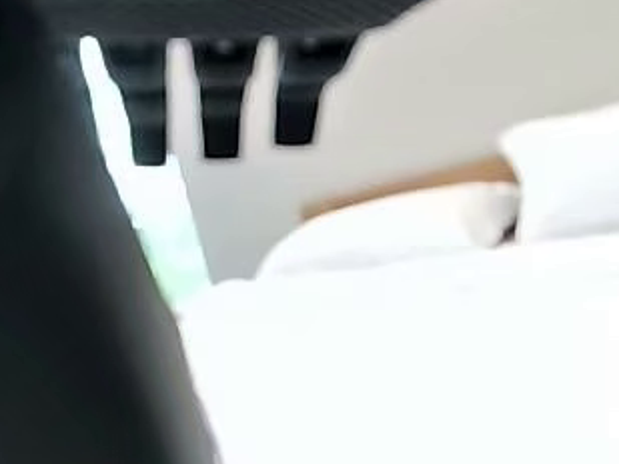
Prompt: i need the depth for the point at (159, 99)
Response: ~119 mm

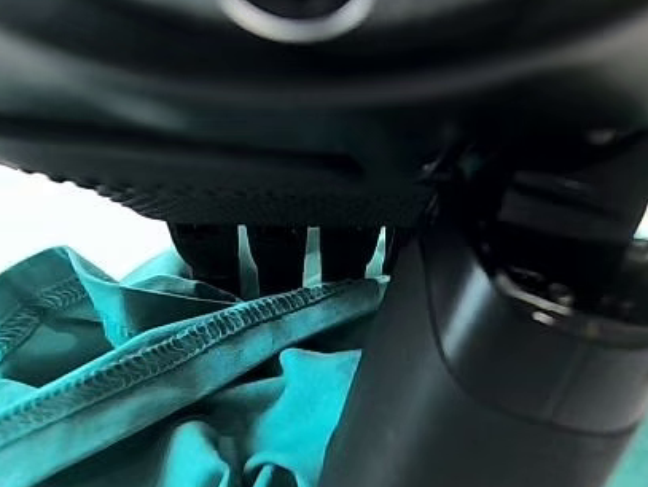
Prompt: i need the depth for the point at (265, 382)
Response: ~114 mm

